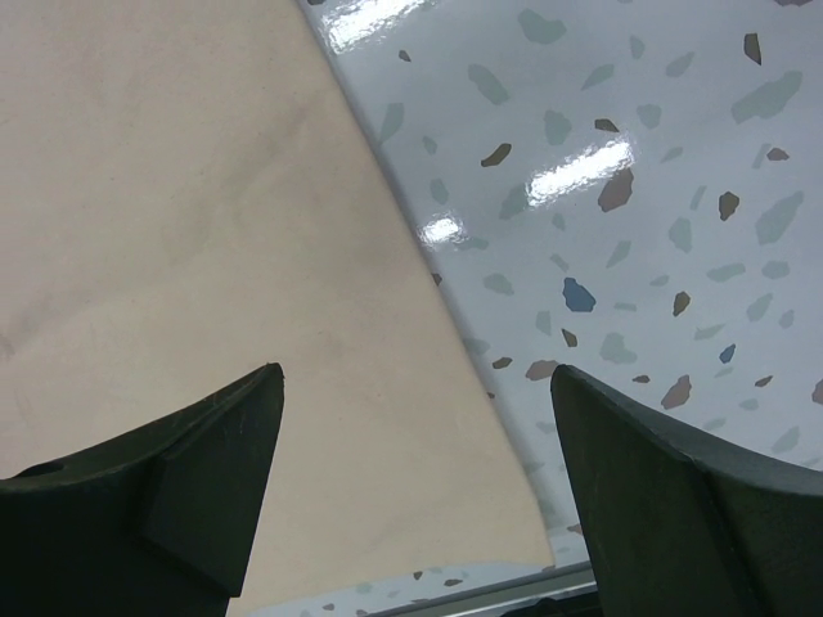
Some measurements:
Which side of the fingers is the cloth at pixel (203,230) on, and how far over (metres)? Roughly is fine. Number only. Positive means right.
-0.10
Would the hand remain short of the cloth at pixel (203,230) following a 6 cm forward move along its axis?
yes
